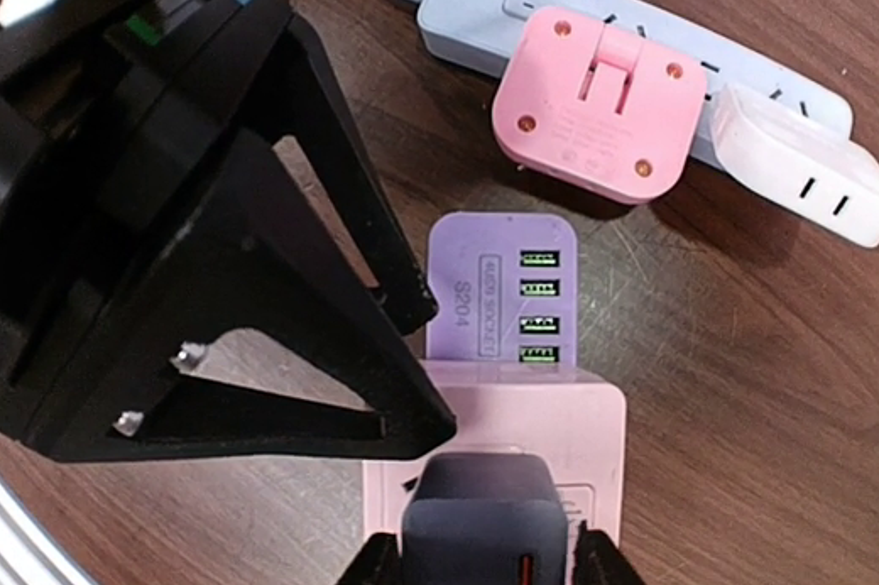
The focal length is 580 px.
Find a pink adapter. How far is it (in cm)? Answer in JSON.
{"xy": [599, 105], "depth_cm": 17.8}
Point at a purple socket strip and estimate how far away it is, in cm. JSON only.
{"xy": [501, 269], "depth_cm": 18.5}
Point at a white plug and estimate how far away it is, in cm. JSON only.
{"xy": [783, 156], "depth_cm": 14.2}
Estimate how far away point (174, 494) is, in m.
0.208
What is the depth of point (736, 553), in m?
0.200
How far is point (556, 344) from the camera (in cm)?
18.3
